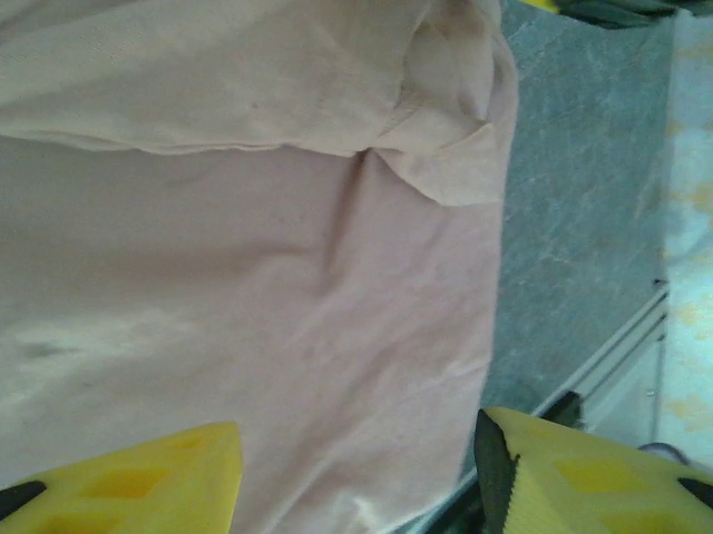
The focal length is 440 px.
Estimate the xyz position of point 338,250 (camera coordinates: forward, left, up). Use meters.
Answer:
(0.207, 0.006, 0.008)

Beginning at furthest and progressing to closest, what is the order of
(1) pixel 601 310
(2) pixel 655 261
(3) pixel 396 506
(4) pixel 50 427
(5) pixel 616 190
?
(2) pixel 655 261 > (1) pixel 601 310 > (5) pixel 616 190 > (3) pixel 396 506 > (4) pixel 50 427

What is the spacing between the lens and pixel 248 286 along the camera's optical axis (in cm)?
18.2

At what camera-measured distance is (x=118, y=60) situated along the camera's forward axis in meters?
0.131

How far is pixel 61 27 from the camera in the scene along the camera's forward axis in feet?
0.407

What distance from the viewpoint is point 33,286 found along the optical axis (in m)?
0.136

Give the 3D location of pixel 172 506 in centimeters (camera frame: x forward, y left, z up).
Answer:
(6.1, 2.5, -3.3)

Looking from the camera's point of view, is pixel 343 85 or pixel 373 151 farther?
pixel 373 151

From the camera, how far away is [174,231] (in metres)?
0.159

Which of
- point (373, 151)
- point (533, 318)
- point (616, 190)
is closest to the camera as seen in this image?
point (373, 151)

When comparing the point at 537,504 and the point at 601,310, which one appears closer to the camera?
the point at 537,504

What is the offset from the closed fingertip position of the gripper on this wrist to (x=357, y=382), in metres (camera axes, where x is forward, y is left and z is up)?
(0.138, -0.002, -0.026)

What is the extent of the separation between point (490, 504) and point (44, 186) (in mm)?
148

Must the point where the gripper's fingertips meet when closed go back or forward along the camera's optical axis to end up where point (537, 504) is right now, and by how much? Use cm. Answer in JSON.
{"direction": "back", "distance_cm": 3.0}

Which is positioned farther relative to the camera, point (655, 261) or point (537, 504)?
point (655, 261)

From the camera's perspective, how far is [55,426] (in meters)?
0.148

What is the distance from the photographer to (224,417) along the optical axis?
0.616ft

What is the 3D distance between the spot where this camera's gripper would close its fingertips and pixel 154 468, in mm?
40

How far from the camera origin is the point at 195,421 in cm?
18.0

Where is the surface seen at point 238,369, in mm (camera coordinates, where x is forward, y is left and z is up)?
(187, 48, -44)

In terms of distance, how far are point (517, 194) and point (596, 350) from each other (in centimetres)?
22.4

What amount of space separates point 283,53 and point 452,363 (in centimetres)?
19.1

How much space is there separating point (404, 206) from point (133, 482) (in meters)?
0.181

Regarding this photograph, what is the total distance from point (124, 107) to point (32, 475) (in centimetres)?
12.7

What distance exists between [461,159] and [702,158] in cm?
37.5

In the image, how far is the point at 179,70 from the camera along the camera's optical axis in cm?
13.7

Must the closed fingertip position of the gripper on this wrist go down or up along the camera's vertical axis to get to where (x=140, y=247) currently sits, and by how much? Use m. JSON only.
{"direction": "up", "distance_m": 0.042}
